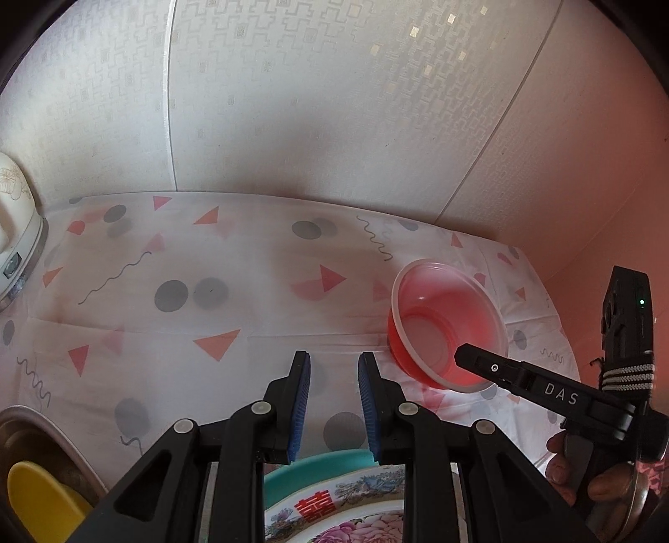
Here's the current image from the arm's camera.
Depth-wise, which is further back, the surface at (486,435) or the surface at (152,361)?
surface at (152,361)

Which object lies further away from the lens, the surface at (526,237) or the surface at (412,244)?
surface at (526,237)

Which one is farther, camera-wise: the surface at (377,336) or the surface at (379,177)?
surface at (379,177)

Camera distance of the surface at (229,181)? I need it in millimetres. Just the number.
267

